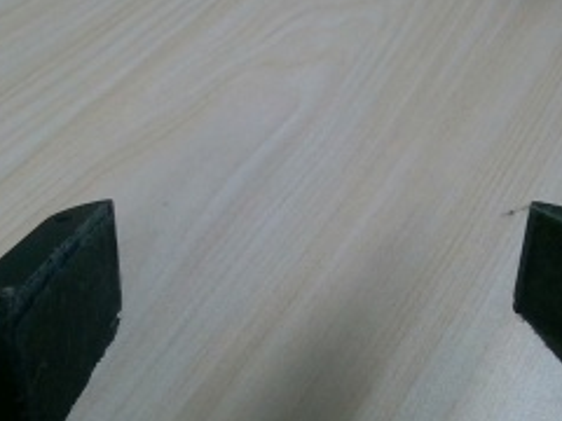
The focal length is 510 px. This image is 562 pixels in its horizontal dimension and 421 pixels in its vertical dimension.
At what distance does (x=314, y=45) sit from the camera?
20.3 cm

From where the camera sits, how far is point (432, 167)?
0.18 metres

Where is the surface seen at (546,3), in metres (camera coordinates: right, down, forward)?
(0.117, -0.091, 0.221)

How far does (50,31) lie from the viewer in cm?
20.1

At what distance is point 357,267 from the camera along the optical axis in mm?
159

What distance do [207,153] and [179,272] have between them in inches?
1.75

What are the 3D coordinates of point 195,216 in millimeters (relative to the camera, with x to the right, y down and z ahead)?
(-28, 2, 165)

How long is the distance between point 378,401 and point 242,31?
0.15m

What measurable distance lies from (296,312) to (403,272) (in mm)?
36

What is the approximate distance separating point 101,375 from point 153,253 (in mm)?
38

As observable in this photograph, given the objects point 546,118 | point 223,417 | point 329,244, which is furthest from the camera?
point 546,118

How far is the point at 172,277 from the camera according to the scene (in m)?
0.15

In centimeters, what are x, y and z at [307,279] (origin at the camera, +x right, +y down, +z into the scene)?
(0.8, 2.1, 15.7)

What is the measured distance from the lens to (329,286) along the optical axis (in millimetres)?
156

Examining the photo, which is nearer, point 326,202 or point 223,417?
point 223,417

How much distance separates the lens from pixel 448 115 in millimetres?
189

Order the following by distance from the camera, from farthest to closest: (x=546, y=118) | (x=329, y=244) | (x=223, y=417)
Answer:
(x=546, y=118)
(x=329, y=244)
(x=223, y=417)

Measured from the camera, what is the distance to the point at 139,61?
0.638 ft

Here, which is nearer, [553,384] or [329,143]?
[553,384]

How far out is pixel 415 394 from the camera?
143 millimetres

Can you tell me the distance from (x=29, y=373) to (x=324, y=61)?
162 millimetres

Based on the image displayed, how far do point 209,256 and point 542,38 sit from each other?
0.542 ft

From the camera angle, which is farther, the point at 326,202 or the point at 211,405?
the point at 326,202
